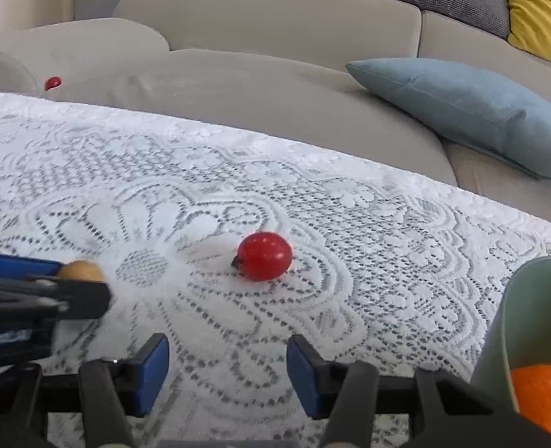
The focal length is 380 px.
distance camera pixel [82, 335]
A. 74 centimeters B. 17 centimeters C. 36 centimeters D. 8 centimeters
B
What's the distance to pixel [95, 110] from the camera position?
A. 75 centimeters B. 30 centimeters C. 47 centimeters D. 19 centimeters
C
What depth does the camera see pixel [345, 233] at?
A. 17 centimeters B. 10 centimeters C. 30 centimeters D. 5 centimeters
C
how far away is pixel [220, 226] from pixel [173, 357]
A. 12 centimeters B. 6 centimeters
A
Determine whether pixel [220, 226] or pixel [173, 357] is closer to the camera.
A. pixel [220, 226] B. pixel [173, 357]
B
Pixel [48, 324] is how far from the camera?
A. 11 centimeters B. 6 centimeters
A
